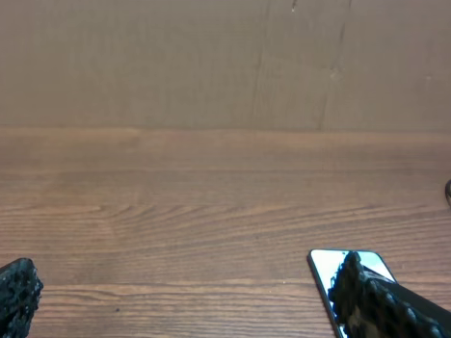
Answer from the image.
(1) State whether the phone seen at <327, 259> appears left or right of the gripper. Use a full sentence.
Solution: Measured against the claw, the phone seen at <327, 259> lies right.
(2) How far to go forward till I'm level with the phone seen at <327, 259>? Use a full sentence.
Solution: The approach depth from the fingertips to the phone seen at <327, 259> is about 17.7 cm.
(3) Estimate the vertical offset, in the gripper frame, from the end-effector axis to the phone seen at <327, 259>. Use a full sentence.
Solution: In the gripper frame, the vertical correction needed to align with the phone seen at <327, 259> is 15.8 cm down.
